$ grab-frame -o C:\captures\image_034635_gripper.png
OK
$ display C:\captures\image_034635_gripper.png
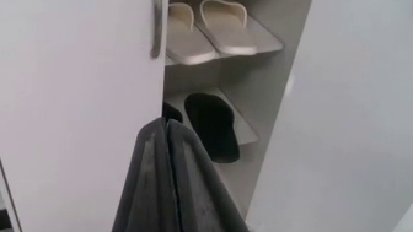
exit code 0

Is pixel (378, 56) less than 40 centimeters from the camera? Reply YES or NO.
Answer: NO.
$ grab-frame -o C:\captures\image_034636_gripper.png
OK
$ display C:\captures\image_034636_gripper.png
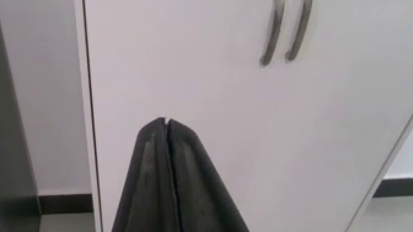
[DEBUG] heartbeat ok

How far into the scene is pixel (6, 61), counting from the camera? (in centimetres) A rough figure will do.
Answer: 70
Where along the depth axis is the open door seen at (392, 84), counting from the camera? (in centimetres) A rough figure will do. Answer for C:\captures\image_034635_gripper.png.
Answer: 61
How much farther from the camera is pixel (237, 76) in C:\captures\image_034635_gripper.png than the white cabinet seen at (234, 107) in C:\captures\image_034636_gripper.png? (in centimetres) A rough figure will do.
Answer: 28
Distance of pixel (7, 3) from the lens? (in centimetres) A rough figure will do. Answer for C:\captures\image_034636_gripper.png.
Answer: 66
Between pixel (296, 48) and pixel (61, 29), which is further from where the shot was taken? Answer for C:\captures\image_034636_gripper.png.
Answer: pixel (61, 29)
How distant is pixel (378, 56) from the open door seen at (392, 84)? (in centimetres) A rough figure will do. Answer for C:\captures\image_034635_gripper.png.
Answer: 5
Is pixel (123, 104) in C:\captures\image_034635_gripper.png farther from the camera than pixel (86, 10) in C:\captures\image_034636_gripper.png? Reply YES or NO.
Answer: YES.
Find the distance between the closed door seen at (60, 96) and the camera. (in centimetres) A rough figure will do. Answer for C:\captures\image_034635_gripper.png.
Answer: 49
